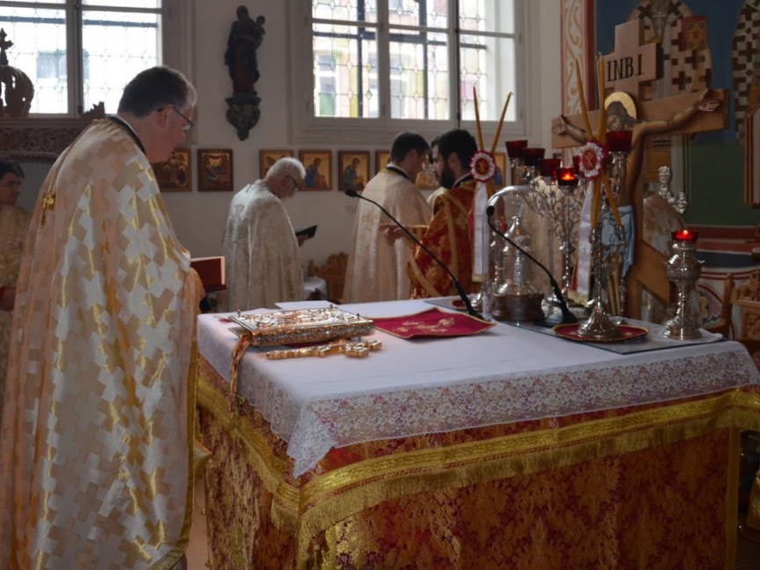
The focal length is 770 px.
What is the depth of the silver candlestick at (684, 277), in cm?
259.0
